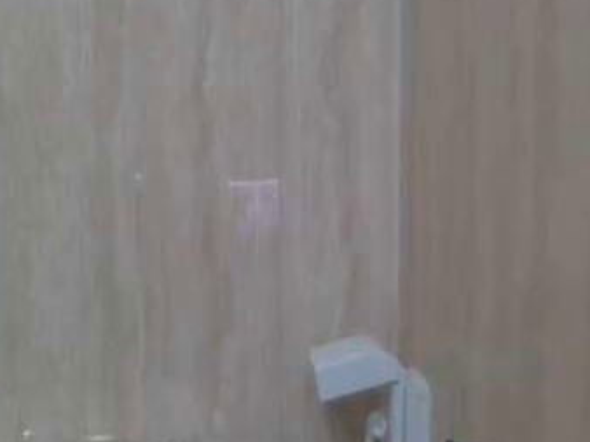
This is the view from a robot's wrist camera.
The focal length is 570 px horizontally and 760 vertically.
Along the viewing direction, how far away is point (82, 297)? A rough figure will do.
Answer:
76 centimeters
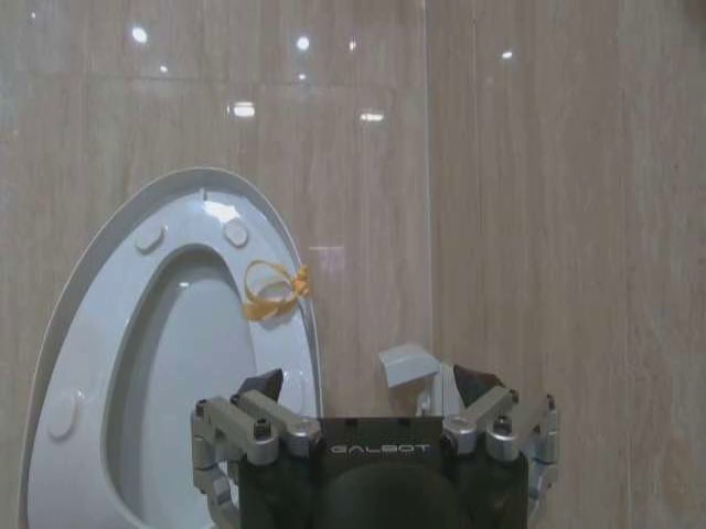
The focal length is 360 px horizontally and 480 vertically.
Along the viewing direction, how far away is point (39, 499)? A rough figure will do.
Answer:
41 centimeters
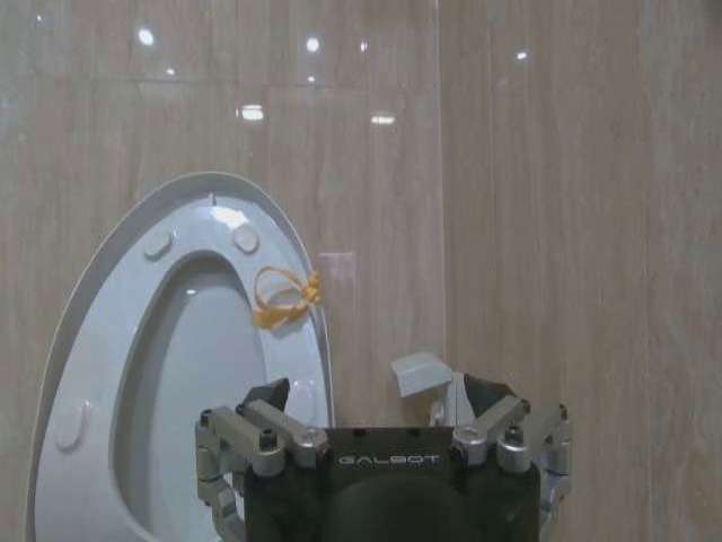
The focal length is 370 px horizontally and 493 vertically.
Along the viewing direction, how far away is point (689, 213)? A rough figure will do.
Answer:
28 centimeters
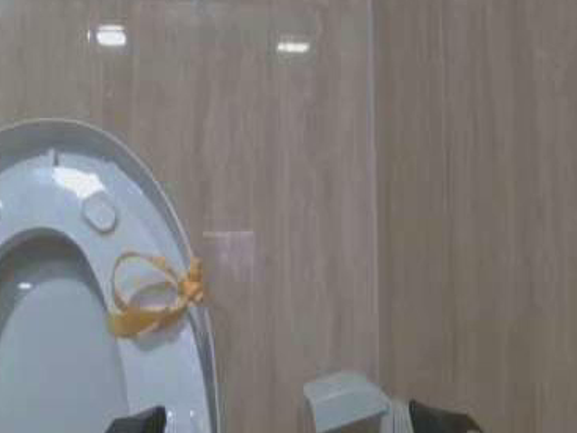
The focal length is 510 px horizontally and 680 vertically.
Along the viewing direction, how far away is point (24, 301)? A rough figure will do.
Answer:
50 centimeters
